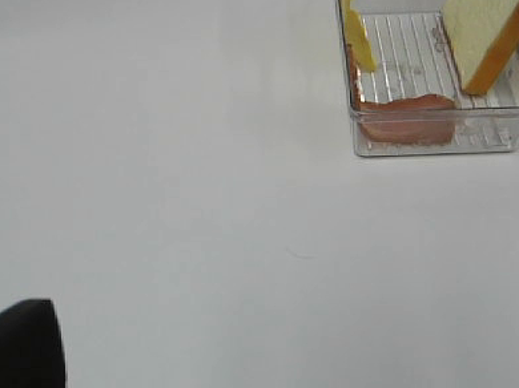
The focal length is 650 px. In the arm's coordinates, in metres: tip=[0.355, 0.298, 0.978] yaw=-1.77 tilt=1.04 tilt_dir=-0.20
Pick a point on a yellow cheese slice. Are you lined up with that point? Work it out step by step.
Yellow cheese slice: pixel (353, 28)
Going straight down, the gripper lands: below the image
Gap right in the image ~ 0.028 m
Gap up in the image ~ 0.364 m
Image right, in the arm's axes = (cos(yaw), sin(yaw)) = (cos(-1.77), sin(-1.77)) = (-0.198, -0.980)
Image up, in the arm's axes = (-sin(yaw), cos(yaw)) = (0.980, -0.198)
Move = gap right * image right + gap up * image up = 0.028 * (-0.198, -0.980) + 0.364 * (0.980, -0.198) = (0.351, -0.100) m
New position = tip + move = (0.355, 0.298) + (0.351, -0.100) = (0.706, 0.198) m
Length of the move = sqrt(0.351**2 + (-0.100)**2) = 0.365 m
Lined up (within 0.02 m)? 0.365 >= 0.02, so no
